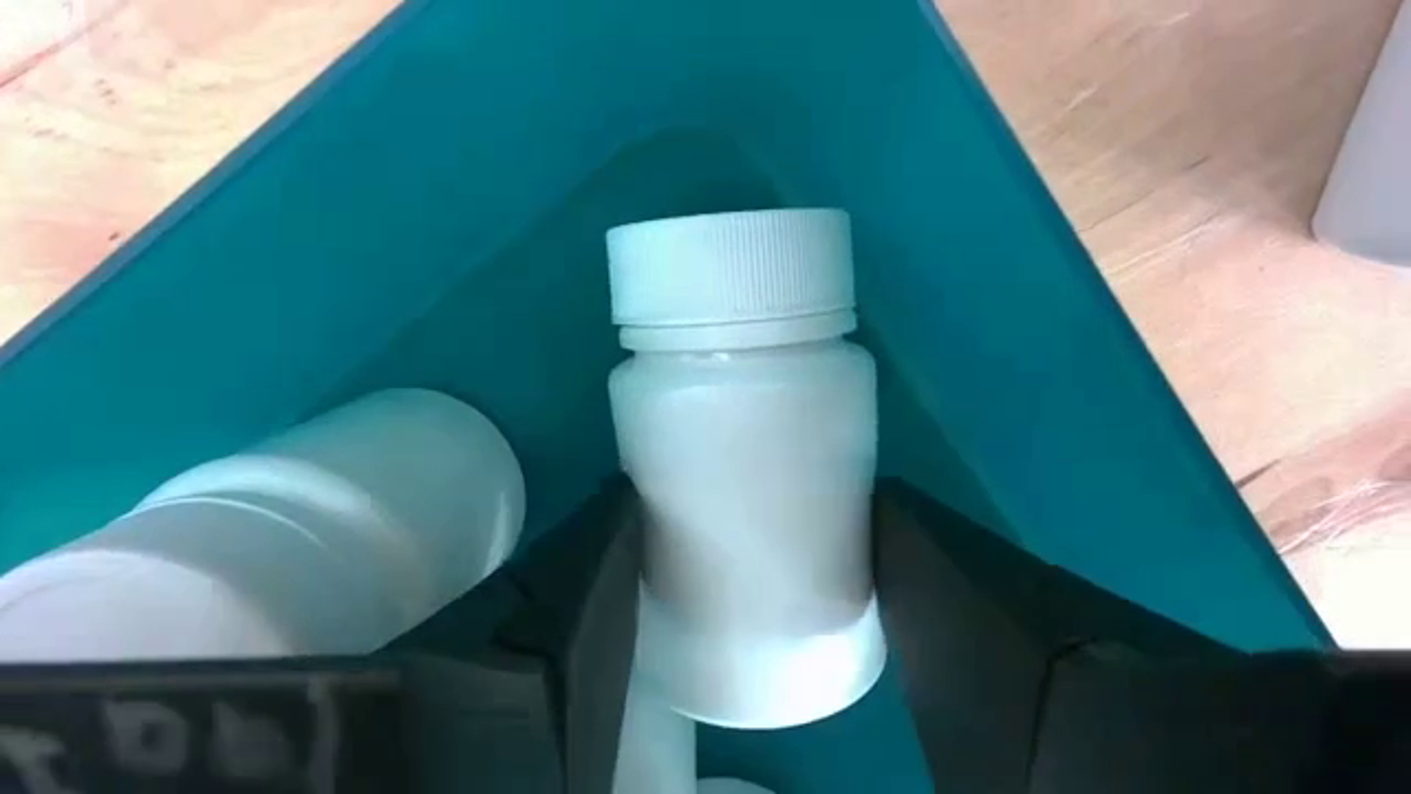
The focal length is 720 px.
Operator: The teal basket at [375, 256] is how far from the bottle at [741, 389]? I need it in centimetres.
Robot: 7.4 cm
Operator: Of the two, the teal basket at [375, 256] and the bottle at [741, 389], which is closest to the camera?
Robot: the bottle
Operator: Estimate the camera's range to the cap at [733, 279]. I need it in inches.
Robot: 3.5 in
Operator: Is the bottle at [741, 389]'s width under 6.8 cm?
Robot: yes
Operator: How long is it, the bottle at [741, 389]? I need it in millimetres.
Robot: 69 mm
